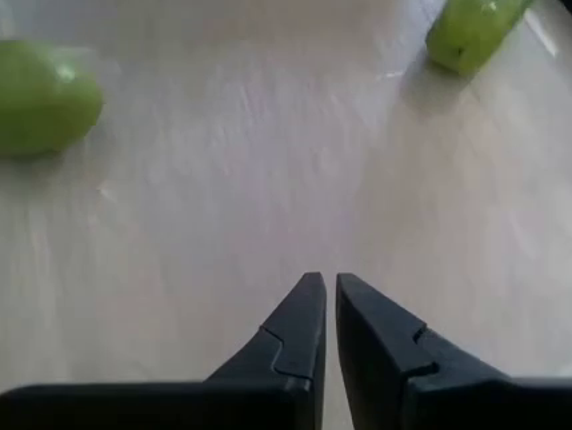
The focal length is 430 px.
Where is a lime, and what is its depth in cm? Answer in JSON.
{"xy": [14, 102], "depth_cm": 15.9}
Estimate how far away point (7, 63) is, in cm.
16.0
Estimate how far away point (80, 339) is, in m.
0.162
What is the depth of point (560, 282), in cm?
21.8
